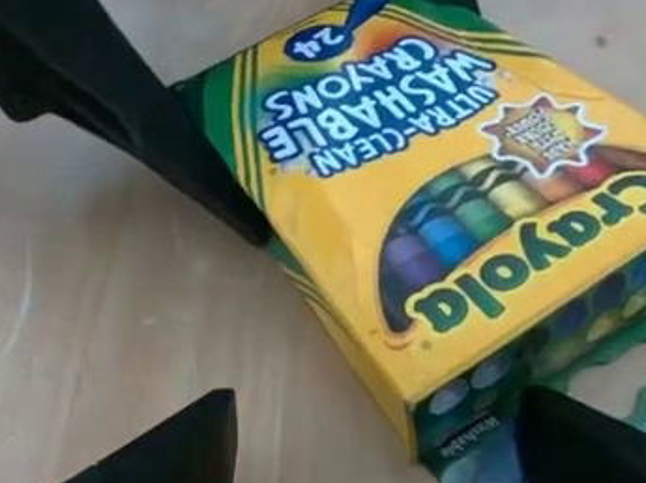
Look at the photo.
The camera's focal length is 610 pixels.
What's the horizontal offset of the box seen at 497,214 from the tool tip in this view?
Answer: Right: 0.8 inches.
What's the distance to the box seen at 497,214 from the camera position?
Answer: About 4.1 inches.
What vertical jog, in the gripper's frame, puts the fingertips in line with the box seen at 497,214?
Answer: Up: 1.4 inches.
